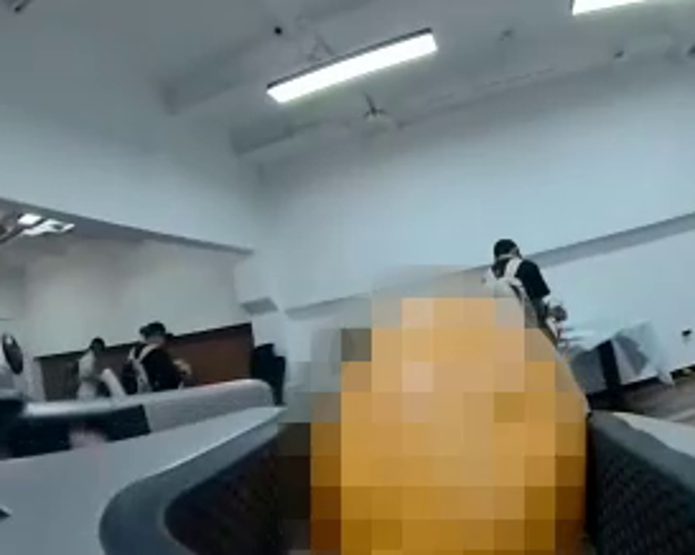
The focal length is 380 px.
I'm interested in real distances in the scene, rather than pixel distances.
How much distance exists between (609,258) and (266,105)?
12.418 ft

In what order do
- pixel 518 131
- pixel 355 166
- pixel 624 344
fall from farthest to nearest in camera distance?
pixel 355 166, pixel 518 131, pixel 624 344

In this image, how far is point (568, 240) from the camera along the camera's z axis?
3252mm

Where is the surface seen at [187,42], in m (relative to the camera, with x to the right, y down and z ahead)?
(-1.419, -1.870, 2.898)

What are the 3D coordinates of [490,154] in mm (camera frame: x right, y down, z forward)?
(1410, -1252, 3589)

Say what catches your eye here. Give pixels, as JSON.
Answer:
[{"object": "fruit", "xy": [451, 467]}]

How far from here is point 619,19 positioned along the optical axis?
2.539 m

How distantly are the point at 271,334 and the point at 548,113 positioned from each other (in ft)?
12.721

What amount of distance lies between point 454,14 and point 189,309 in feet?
15.035

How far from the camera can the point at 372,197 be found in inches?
163.12

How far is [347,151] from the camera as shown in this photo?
428.2 cm

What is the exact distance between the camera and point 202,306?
5062mm

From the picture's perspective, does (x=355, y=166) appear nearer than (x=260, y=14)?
No

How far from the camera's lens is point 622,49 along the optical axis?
271.1 centimetres

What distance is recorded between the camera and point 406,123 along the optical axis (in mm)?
3987

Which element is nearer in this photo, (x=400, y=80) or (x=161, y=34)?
(x=161, y=34)

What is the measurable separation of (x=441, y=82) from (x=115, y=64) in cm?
301.0

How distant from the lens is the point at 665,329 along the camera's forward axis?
2844mm
